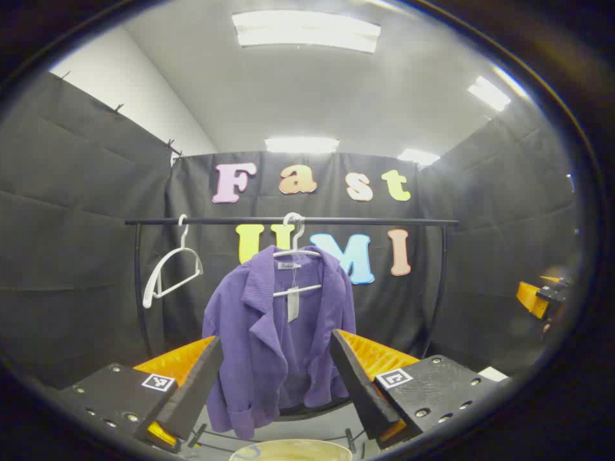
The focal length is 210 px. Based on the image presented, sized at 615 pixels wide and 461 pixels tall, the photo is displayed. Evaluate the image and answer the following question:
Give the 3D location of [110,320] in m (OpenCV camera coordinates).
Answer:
(-0.891, 0.494, 0.520)

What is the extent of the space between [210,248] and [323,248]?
2.083 ft

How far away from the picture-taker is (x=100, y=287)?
0.521 metres

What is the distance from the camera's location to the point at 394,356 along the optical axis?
0.094 metres

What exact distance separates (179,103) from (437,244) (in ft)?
8.933

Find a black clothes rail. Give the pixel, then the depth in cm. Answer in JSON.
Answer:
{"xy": [290, 221], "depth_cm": 47.2}

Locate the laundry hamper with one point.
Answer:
[290,449]

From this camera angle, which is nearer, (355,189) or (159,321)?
(159,321)

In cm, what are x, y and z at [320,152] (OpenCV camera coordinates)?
(11.3, -62.7, 136.7)

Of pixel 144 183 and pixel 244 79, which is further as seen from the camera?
pixel 244 79

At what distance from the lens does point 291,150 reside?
4.454 ft

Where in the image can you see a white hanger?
[295, 251]

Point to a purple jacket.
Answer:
(277, 333)

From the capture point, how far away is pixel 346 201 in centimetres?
125.2

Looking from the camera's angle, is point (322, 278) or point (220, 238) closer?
point (322, 278)

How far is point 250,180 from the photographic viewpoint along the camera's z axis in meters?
1.243

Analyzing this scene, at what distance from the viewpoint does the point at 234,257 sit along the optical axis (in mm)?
1075

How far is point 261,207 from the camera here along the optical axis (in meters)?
1.201

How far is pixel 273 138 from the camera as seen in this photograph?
105.97 inches

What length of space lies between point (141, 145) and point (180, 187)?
17.37 inches

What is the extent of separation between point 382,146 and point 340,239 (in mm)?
2548
